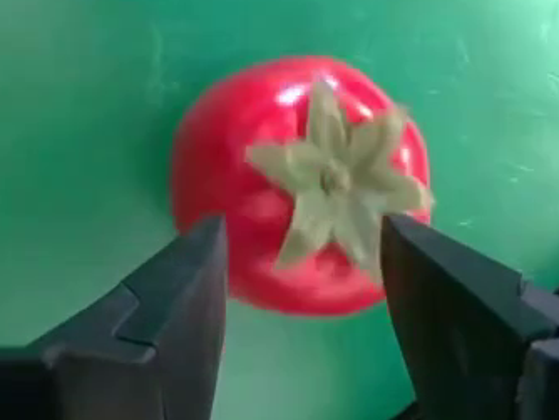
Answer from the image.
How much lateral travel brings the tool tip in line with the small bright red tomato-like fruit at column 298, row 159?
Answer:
Left by 0.3 cm.
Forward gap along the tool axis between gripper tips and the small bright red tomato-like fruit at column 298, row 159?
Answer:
About 2.4 cm.
